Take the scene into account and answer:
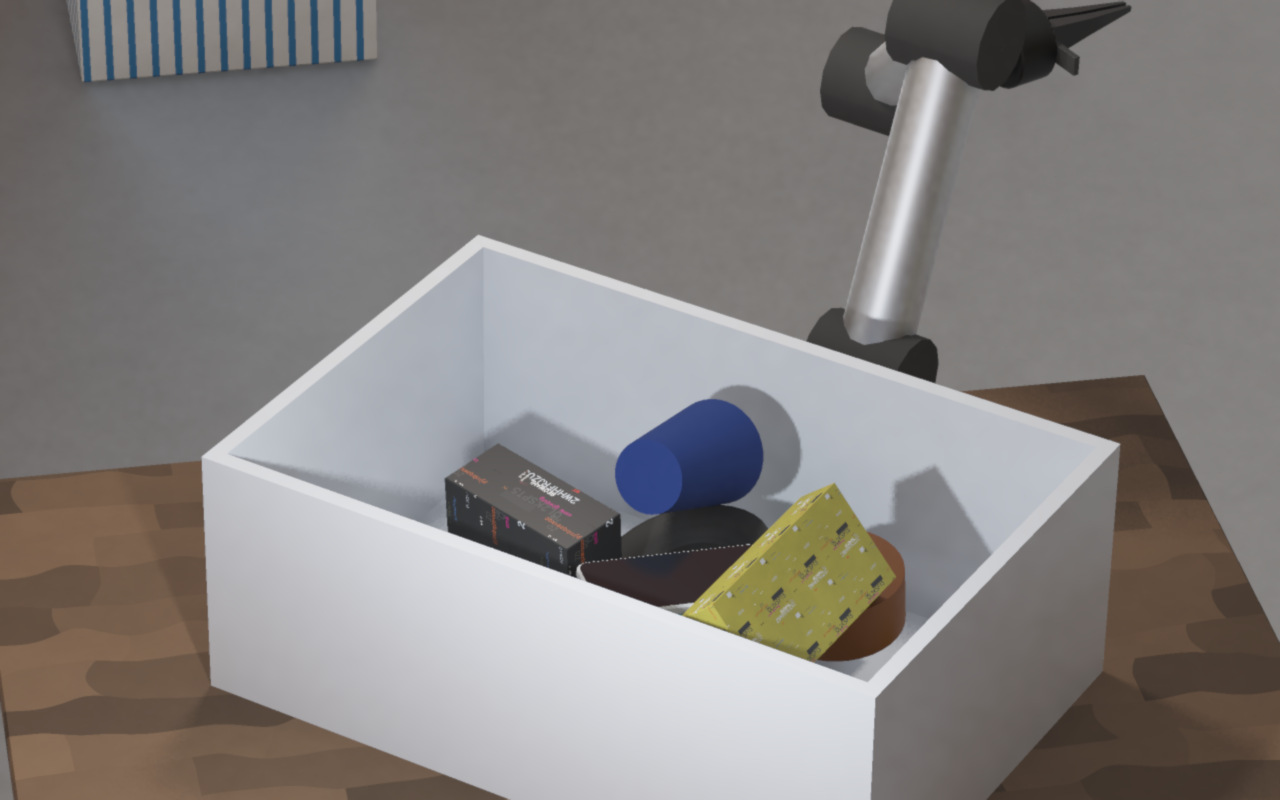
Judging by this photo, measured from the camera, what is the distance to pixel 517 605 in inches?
149.97

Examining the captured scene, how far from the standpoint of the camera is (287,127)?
6128mm

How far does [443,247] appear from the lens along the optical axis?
232.02 inches

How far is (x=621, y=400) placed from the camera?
13.743ft

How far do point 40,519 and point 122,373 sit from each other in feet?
4.686

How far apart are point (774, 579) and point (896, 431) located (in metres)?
0.278

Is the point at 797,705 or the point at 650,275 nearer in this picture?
the point at 797,705

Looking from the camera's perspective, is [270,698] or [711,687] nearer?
[711,687]

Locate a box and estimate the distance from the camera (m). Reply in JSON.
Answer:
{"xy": [799, 579], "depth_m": 3.832}

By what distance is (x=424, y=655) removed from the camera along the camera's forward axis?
388.9cm

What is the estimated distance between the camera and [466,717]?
389.6 cm

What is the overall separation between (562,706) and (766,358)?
40.0 cm

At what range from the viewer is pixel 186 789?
3.919 meters

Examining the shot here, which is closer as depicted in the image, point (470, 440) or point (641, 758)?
point (641, 758)

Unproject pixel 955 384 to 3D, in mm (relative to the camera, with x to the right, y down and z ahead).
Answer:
(356, -17, 5656)

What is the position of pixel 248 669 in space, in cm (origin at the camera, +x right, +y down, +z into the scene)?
(-31.2, 21.5, 400.3)

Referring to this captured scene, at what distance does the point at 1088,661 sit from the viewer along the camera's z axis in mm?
4032

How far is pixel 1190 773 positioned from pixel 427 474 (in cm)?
70.8
